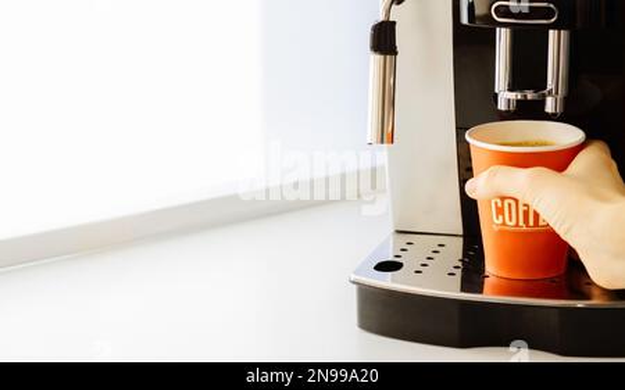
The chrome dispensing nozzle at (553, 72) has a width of 0.05 meters.
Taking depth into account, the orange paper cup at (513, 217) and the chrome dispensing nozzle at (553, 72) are 0.10 meters apart.
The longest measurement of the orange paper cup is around 0.10 meters.
